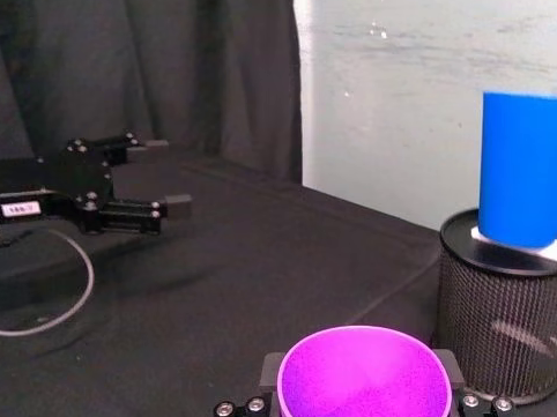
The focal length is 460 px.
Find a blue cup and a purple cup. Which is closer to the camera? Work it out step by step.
Blue cup: pixel (537, 139), depth ~ 22.8 cm
Purple cup: pixel (365, 391), depth ~ 16.6 cm
Comparison: 16.6 < 22.8
Answer: purple cup
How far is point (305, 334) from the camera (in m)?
0.349
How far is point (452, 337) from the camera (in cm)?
28.7
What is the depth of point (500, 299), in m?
0.251
